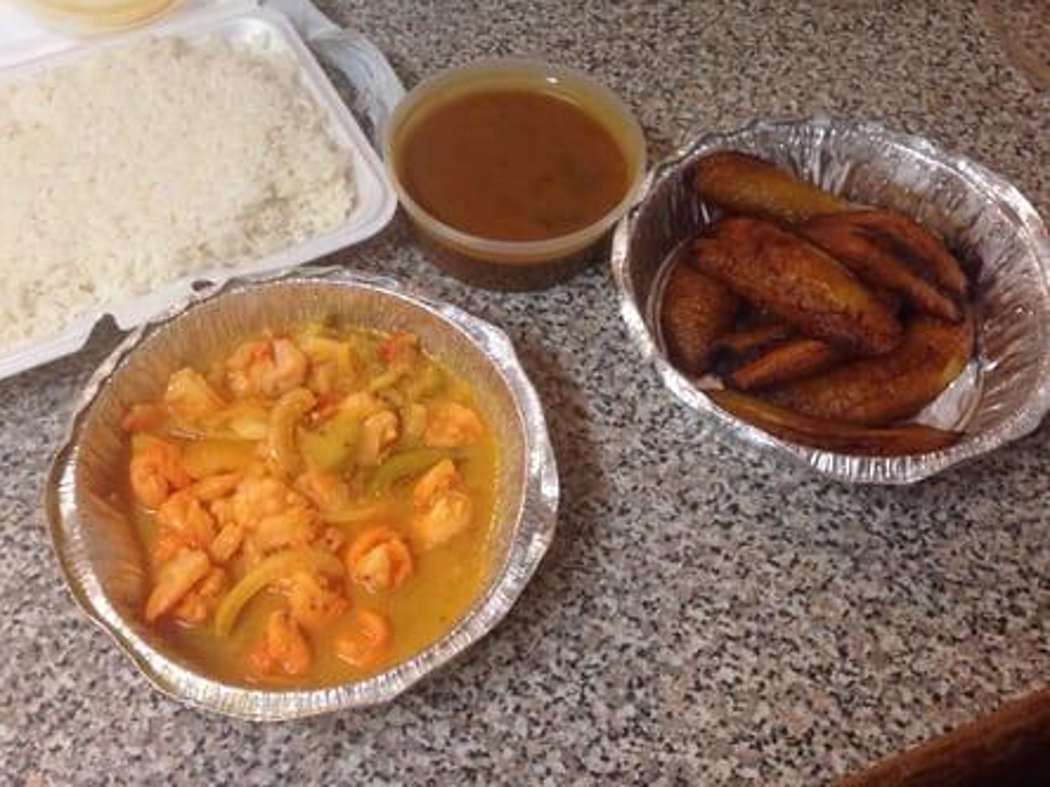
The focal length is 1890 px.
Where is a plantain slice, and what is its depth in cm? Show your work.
Location: (835, 428)
Edges: (713, 400), (954, 443)
Size in the image = √((954 − 713)² + (443 − 400)²) = 245 px
Real size ≈ 9.4 cm
Depth = focal length × real size ÷ size in the image = 1890 × 9.4 ÷ 245 = 72.5 cm
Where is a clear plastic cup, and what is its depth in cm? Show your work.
Location: (504, 251)
Edges: (485, 287), (545, 62)
Size in the image = √((545 − 485)² + (287 − 62)²) = 233 px
Real size ≈ 9.8 cm
Depth = focal length × real size ÷ size in the image = 1890 × 9.8 ÷ 233 = 79.5 cm
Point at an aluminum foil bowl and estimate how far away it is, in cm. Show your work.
Location: (216, 332)
Edges: (50, 525), (542, 417)
Size in the image = √((542 − 50)² + (525 − 417)²) = 504 px
Real size ≈ 19.1 cm
Depth = focal length × real size ÷ size in the image = 1890 × 19.1 ÷ 504 = 71.6 cm
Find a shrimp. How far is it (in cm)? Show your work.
Location: (441, 506)
Edges: (433, 547), (445, 459)
Size in the image = √((445 − 433)² + (547 − 459)²) = 89 px
Real size ≈ 3.3 cm
Depth = focal length × real size ÷ size in the image = 1890 × 3.3 ÷ 89 = 70.1 cm
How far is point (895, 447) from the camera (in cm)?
72.3
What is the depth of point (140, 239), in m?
0.787
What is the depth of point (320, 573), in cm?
69.7
